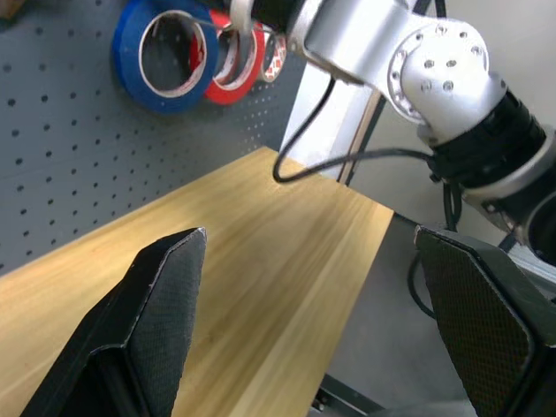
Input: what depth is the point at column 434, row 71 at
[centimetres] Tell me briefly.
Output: Somewhere near 19.3 cm.
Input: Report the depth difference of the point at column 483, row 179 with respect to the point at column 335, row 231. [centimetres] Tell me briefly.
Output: I'd say -31.5 cm.
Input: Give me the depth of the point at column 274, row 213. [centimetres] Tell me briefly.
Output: Depth: 52.5 cm.
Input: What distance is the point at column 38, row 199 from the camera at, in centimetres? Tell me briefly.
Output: Maybe 30.4 cm.
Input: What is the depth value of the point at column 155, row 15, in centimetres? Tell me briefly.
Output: I'd estimate 28.9 cm.
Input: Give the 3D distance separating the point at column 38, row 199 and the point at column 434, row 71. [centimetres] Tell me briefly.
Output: About 32.5 cm.
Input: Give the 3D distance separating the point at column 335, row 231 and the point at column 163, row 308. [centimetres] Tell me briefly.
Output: Somewhere around 48.2 cm.
